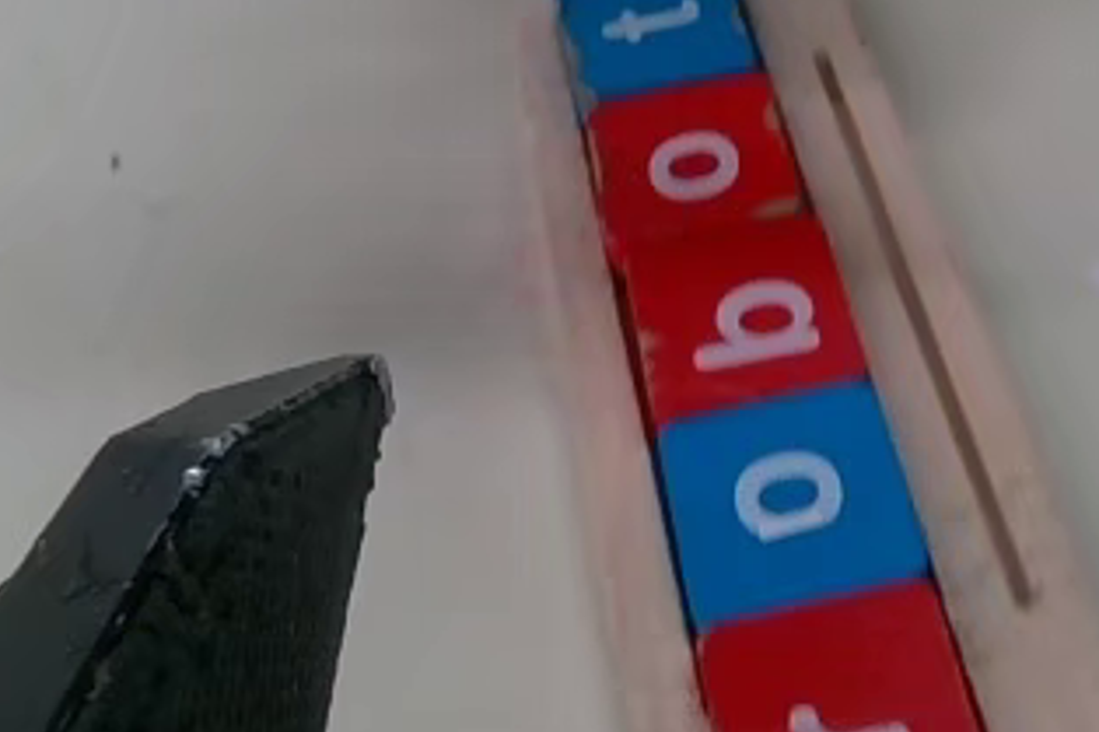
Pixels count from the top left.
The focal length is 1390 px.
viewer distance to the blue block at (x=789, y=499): 7 inches
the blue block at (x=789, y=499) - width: 1 inch
